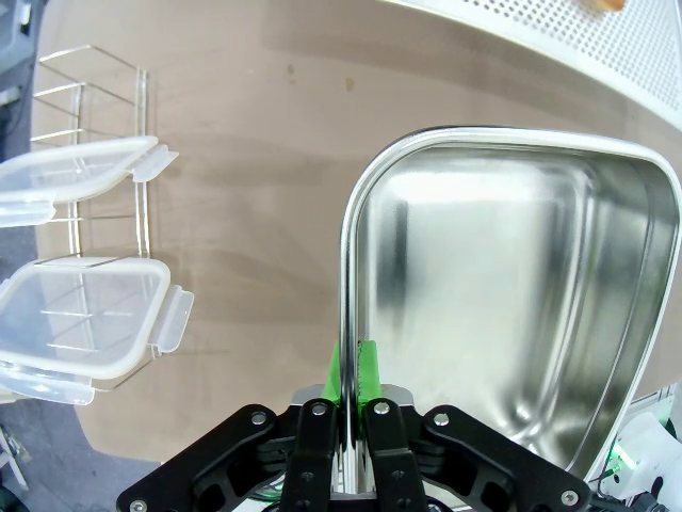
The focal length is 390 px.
The camera sees the spot at (x=188, y=234) at a depth of 36.1 cm.
In the comparison between the spot at (x=172, y=328) and the spot at (x=169, y=385), the closer to the camera is the spot at (x=172, y=328).
The 3D distance between the spot at (x=304, y=253) and the spot at (x=172, y=328) comes to 14.8 cm.
The spot at (x=109, y=214) has a depth from the camera of 35.4 cm.
The distance between the lens and the spot at (x=250, y=195) is 35.8 cm.
